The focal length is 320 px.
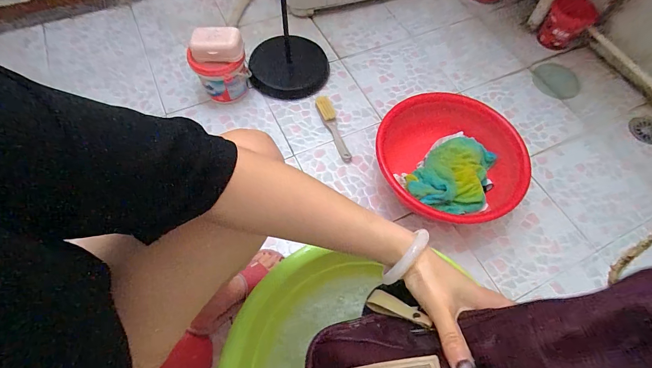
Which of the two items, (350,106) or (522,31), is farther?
(522,31)

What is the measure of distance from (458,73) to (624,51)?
507 millimetres

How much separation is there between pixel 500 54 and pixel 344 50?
1.852 ft

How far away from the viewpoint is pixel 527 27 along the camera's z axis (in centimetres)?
116.5

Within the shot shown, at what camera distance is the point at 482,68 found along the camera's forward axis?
3.629 feet

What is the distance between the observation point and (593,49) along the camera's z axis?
105.8cm

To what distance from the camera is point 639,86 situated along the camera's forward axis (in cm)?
101.6

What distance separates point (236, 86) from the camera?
951mm

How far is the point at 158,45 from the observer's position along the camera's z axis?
108.2cm

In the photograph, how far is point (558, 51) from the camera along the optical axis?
109.0 centimetres

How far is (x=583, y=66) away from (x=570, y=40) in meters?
0.10

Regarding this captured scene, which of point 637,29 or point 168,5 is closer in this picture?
point 637,29

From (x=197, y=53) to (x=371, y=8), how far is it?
70.2 cm

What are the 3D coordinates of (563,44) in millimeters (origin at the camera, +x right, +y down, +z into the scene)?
(814, -475, 1080)

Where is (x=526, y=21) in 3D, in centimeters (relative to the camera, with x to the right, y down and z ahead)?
(74.7, -60.3, 117.4)

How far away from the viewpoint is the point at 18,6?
1086 mm

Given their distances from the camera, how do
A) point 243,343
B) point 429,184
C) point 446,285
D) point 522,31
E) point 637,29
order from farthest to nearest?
point 522,31 → point 637,29 → point 429,184 → point 243,343 → point 446,285

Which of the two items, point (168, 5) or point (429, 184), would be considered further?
point (168, 5)

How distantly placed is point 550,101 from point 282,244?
37.99 inches

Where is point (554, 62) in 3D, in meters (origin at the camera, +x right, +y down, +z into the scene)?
(0.789, -0.418, 1.090)

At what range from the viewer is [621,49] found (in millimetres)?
1003

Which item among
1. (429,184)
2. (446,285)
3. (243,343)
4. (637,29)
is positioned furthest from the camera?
(637,29)

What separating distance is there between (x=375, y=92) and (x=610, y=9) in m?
0.76
